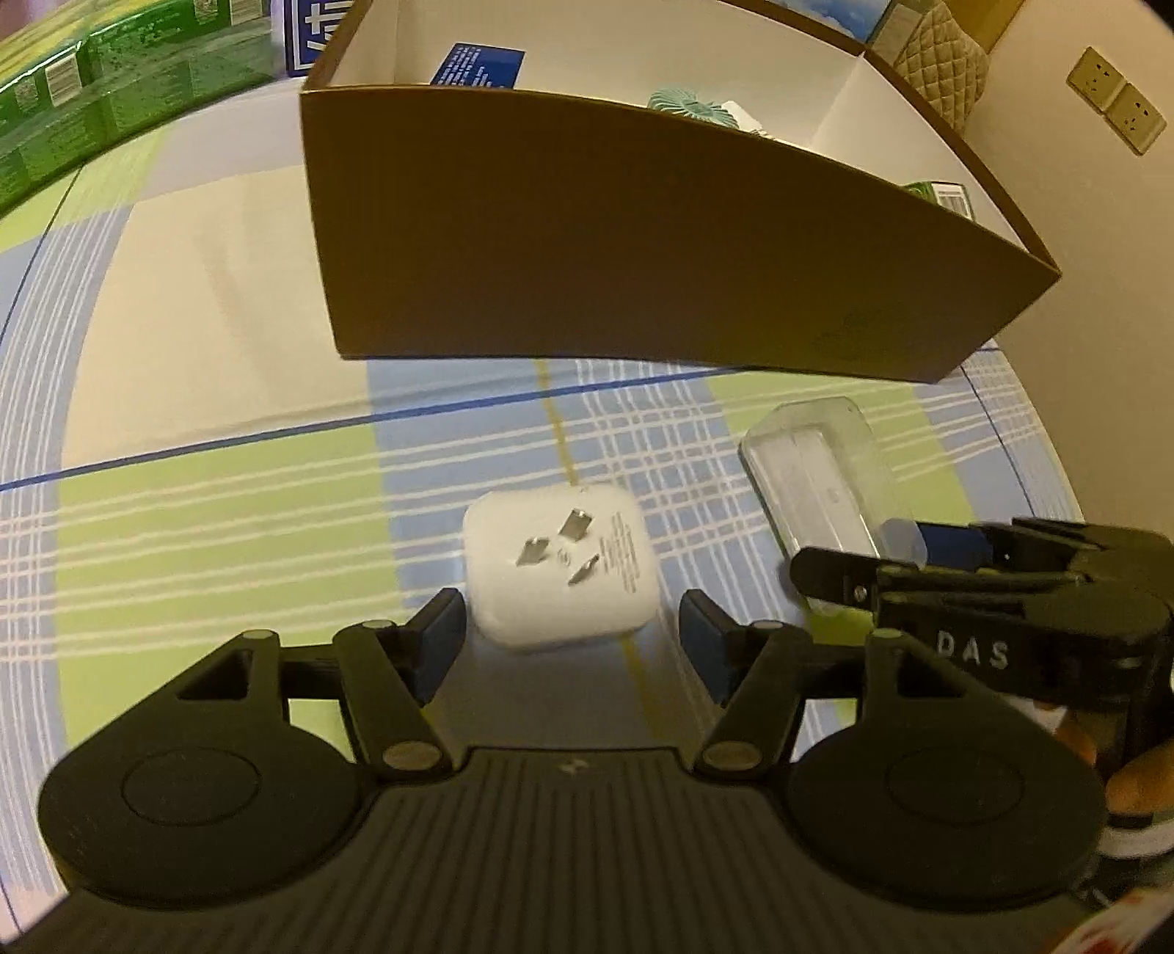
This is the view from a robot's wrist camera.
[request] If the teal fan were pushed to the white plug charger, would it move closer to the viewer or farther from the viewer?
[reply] Closer.
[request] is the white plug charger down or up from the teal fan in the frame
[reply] Down.
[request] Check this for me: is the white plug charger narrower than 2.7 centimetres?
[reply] No.
